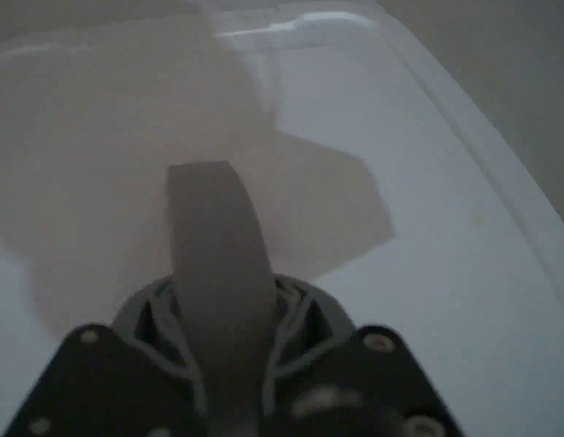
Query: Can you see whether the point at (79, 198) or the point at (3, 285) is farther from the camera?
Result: The point at (79, 198).
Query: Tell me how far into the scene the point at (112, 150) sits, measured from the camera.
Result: 0.159 m.
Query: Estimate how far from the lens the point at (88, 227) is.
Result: 0.136 m.
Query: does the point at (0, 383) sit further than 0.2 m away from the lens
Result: No.
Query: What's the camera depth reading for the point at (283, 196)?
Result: 0.154 m.
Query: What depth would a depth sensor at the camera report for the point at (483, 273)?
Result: 0.144 m.
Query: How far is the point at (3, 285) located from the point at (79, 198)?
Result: 0.046 m.
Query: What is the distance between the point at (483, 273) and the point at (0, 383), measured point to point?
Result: 0.181 m.
